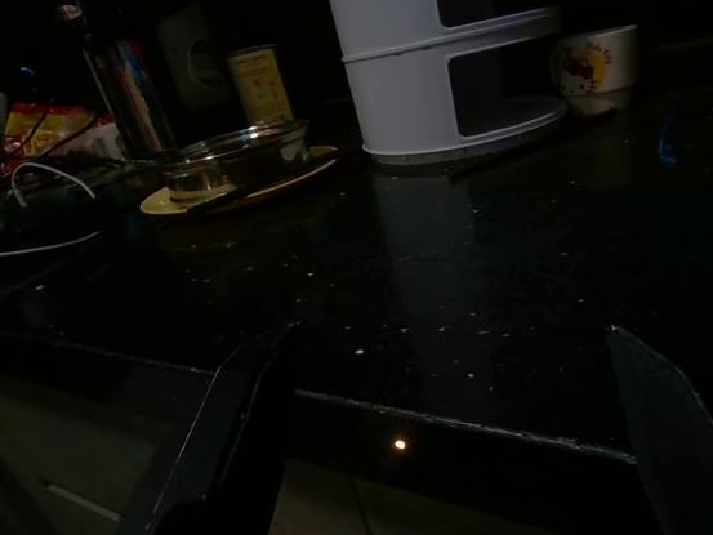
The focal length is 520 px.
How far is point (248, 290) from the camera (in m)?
0.326
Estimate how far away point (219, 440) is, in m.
0.072
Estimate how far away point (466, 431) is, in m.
0.172
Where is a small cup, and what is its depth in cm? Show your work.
Location: (591, 63)
Edges: (551, 70), (636, 70)
Size in the image = 636 - 551 = 85 px
Real size: about 9.1 cm
Depth = focal length * real size / size in the image = 520 * 9.1 / 85 = 55.7 cm
